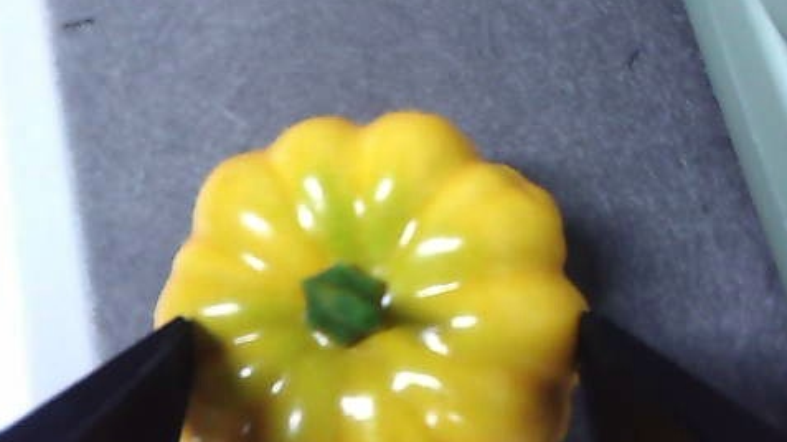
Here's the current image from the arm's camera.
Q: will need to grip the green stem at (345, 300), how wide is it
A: 1.2 cm
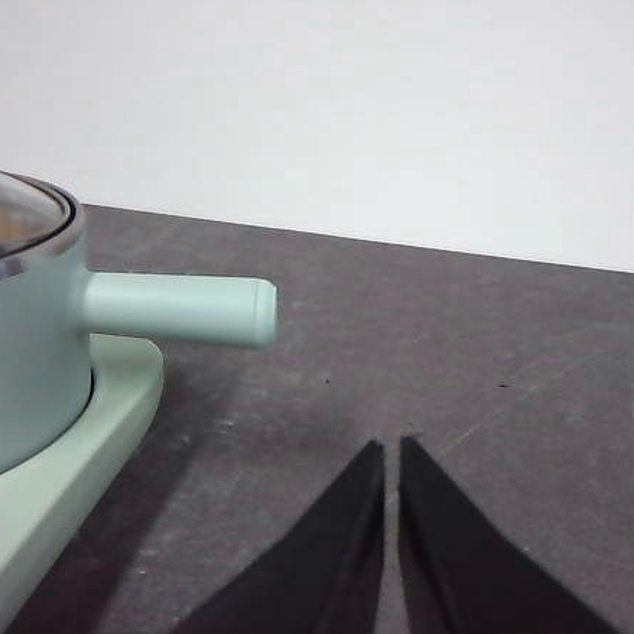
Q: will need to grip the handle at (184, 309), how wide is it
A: 2.7 cm
